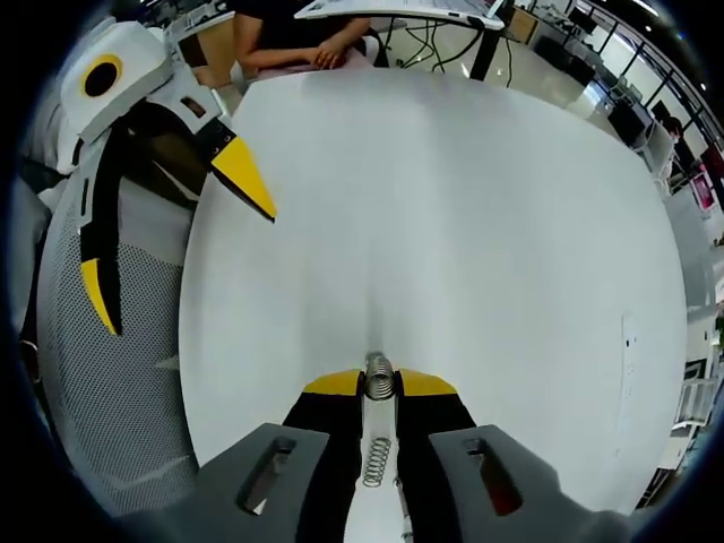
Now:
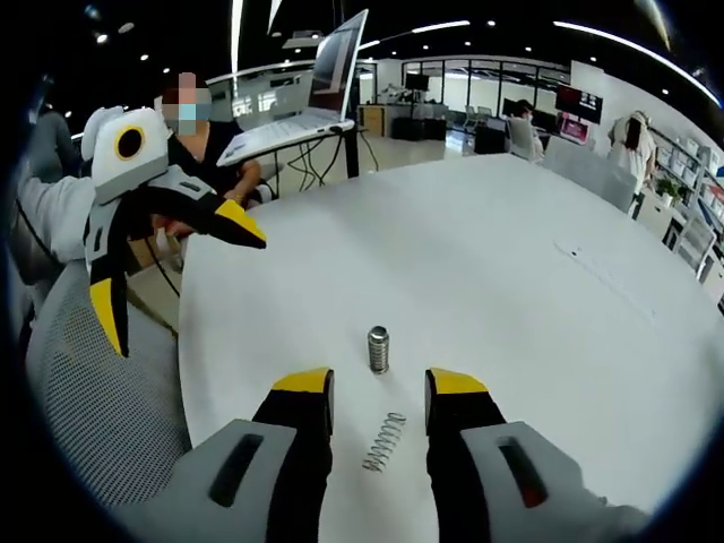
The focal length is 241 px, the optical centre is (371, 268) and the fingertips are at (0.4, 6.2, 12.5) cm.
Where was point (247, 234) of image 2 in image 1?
[249, 200]
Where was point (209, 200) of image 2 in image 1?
[211, 133]
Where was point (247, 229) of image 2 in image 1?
[248, 194]
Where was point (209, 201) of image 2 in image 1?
[211, 135]
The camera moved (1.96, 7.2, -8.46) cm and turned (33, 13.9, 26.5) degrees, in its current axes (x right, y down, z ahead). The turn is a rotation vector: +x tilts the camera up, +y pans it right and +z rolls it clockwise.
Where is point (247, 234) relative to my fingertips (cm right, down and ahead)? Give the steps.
In image 1: (249, 200)
Lens distortion: large, but it has little effect on this depth
Corrected for the turn = (249, 200) rotated by (-33, -13.9, -26.5) degrees = (162, 437)
Disparity in y = 437 - 234 = 203 px
Pixels from centre = 437 - 268 = 169 px
Depth = (focal length * move down - pixels from centre * move ahead) / disparity = (241 * 7.2 - 169 * (-8.46)) / 203 = (1735.2 - (-1429.74)) / 203 = 3164.94 / 203 = 15.6 cm
Right of the camera ~ -8.9 cm
Down from the camera ~ -2.4 cm
Offset = (right, down, depth) - fingertips = (-8.9, -2.4, 15.6) - (0.4, 6.2, 12.5) = (-9.3, -8.6, 3.1) cm
Would closing now pinch that exact spot? no
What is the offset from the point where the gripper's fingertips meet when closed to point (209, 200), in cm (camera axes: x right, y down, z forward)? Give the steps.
In image 1: (211, 133)
Lens distortion: large, but it has little effect on this depth
Corrected for the turn = (211, 133) rotated by (-33, -13.9, -26.5) degrees = (103, 379)
Disparity in y = 379 - 200 = 179 px
Pixels from centre = 379 - 268 = 111 px
Depth = (focal length * move down - pixels from centre * move ahead) / disparity = (241 * 7.2 - 111 * (-8.46)) / 179 = (1735.2 - (-939.06)) / 179 = 2674.26 / 179 = 14.9 cm
Right of the camera ~ -12.3 cm
Down from the camera ~ -5.2 cm
Offset = (right, down, depth) - fingertips = (-12.3, -5.2, 14.9) - (0.4, 6.2, 12.5) = (-12.7, -11.4, 2.4) cm
Would closing now pinch that exact spot? no
